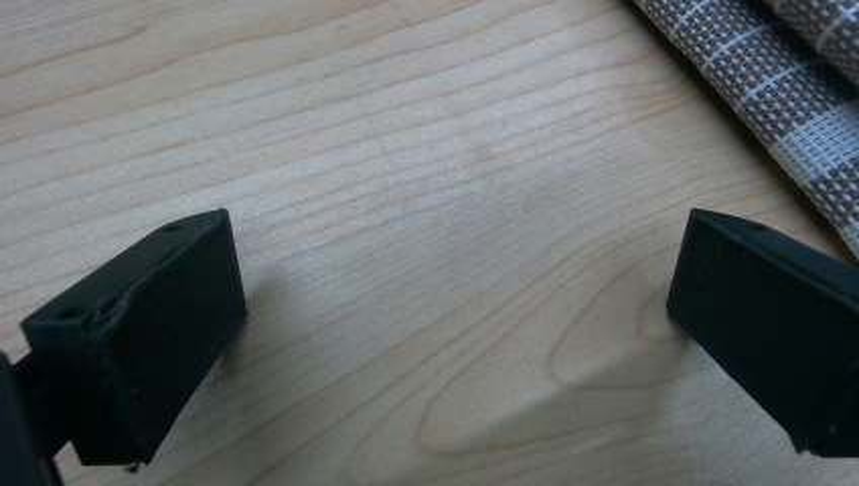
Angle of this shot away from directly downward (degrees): 21 degrees
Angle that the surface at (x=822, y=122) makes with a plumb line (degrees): 76 degrees
